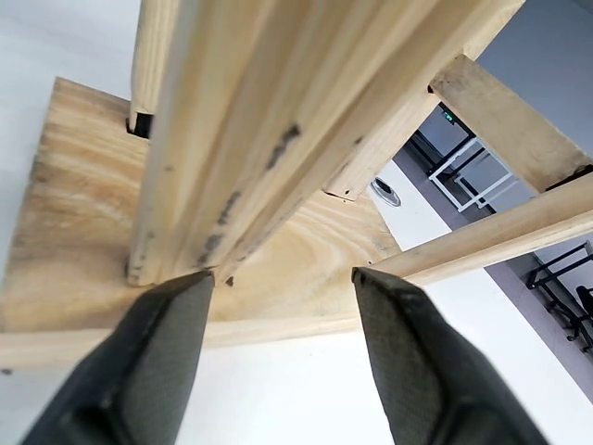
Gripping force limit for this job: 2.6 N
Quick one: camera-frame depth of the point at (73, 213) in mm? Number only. 120
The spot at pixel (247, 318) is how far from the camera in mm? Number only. 141
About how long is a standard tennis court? A standard tennis court is about 23.8 metres long.
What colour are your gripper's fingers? They are black or very dark grey.
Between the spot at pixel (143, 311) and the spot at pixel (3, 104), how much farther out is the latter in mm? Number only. 80
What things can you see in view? I can see pale wooden pieces joined together, a white surface, two dark gripper fingers, and some metal frames in the background.
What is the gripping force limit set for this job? 2.6 N
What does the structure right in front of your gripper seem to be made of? It seems to be made of wood.
